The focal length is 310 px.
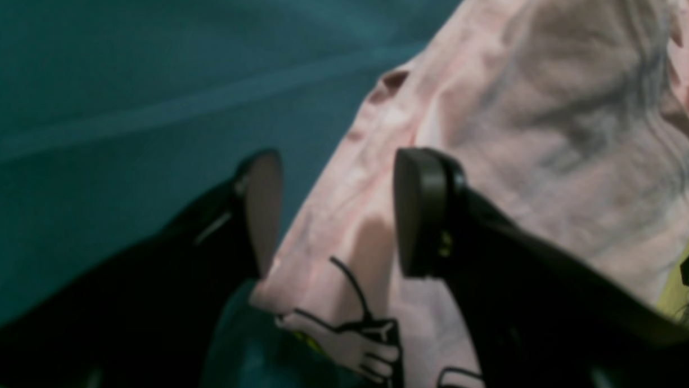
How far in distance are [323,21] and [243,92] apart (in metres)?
0.053

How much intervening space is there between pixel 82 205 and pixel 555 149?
236mm

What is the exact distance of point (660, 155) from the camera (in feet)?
0.582

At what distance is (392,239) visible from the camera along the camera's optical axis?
14.0cm

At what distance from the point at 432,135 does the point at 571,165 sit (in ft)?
0.298

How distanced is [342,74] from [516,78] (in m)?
0.084

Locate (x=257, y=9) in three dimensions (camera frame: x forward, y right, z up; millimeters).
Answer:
(145, -41, 87)

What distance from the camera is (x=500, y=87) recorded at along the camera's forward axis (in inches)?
5.66

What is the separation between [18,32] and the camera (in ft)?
0.424

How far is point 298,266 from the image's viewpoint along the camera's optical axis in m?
0.136

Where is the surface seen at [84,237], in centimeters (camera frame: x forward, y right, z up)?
(14.1, -12.1, -2.0)

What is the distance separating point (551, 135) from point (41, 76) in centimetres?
24.3

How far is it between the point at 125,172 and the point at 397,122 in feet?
0.422

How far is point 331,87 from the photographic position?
0.155 metres

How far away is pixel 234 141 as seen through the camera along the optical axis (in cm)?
14.9

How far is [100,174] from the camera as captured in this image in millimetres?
140

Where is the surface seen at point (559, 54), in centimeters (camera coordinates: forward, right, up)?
(14.6, 10.4, 6.7)

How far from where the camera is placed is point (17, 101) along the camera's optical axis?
13.2 cm
